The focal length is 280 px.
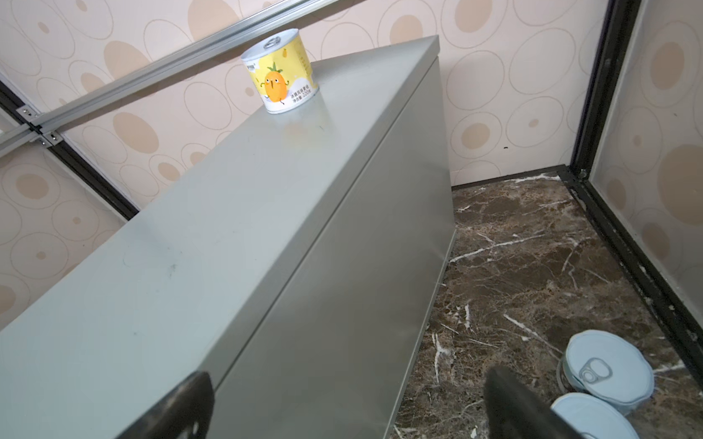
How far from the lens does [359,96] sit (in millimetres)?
301

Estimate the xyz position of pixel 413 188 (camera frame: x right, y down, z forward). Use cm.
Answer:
(7.7, -3.5, 34.9)

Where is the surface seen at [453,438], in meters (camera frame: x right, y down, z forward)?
(0.132, 0.266, 0.363)

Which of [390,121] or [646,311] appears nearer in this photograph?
[390,121]

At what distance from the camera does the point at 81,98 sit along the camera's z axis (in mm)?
618

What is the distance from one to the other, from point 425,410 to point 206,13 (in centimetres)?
71.5

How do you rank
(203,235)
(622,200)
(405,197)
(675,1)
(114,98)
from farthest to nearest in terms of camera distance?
(114,98) > (622,200) > (675,1) > (405,197) > (203,235)

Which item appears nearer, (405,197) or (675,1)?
(405,197)

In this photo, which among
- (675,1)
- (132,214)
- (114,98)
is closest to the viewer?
(675,1)

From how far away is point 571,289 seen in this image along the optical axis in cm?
44.1

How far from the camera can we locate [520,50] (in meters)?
0.51

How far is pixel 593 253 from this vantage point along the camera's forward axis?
467 mm

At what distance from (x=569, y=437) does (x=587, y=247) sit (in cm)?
53.9

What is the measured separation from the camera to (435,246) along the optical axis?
0.46 metres

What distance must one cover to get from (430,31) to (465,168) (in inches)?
11.62

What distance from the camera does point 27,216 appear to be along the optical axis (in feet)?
2.15

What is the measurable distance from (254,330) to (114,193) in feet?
3.05

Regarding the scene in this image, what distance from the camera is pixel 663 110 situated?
0.42 metres

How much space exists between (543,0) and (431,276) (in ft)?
1.49

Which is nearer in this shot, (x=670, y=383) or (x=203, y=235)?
(x=203, y=235)

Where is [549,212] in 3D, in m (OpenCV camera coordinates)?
(0.380, -0.012, 0.546)

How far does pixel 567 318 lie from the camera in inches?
16.34

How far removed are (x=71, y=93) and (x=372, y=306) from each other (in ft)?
2.71
